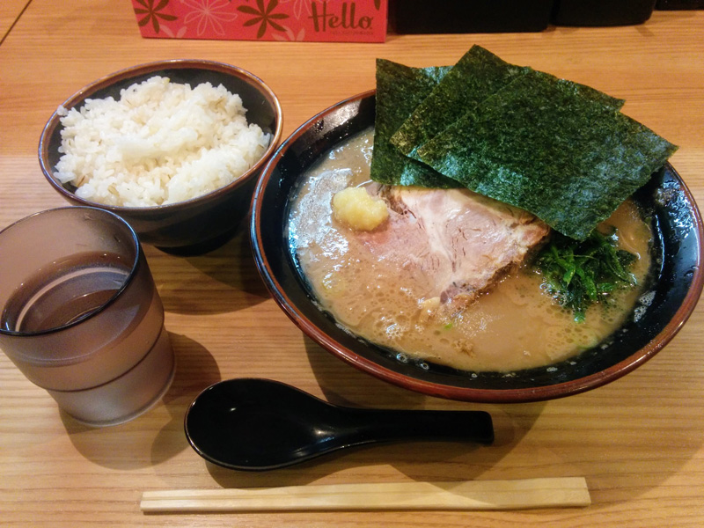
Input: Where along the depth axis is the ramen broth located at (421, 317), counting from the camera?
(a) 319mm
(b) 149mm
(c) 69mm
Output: (a) 319mm
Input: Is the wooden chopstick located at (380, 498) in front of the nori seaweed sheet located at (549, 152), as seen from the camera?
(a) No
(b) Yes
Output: (b) Yes
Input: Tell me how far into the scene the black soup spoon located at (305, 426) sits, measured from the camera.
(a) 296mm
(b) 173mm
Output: (a) 296mm
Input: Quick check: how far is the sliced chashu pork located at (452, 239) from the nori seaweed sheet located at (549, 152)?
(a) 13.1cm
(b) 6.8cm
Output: (b) 6.8cm
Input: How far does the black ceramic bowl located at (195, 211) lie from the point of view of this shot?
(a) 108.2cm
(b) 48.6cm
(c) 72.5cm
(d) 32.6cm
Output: (d) 32.6cm
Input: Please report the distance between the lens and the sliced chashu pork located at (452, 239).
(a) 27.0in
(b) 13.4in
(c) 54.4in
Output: (b) 13.4in
